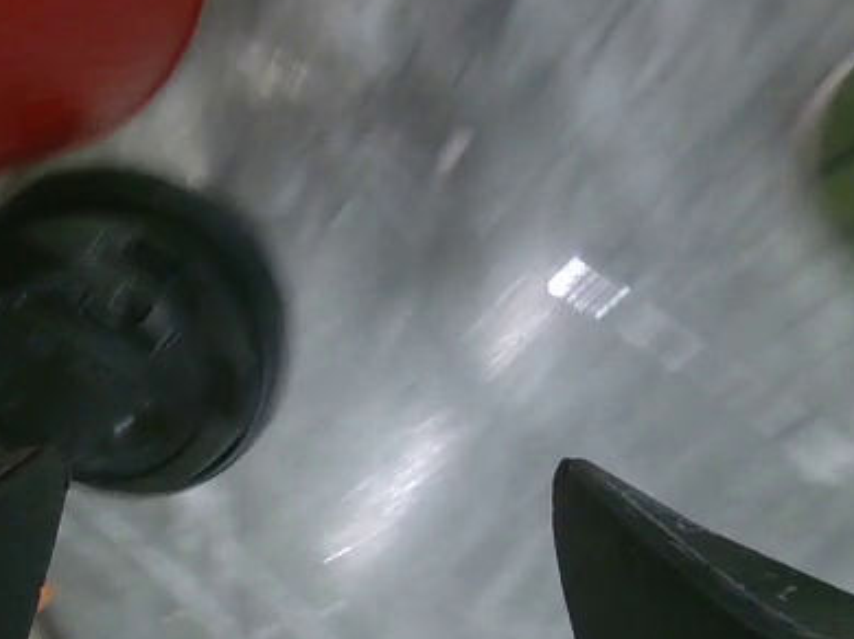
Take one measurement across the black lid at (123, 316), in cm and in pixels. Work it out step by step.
Physical size ≈ 8.3 cm
Endpoints: (71, 475), (169, 182)
Apparent size = sqrt((169 - 71)^2 + (475 - 182)^2) = 309 px
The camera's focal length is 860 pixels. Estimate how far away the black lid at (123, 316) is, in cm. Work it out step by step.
Distance from the camera = focal length * physical size / apparent size = 860 * 8.3 / 309 = 23.1 cm
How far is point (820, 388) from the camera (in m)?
0.236
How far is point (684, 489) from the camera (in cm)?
24.8
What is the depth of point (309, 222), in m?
0.224
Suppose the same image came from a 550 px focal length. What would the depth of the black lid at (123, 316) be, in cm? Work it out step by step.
Distance from the camera = focal length * physical size / apparent size = 550 * 8.3 / 309 = 14.8 cm
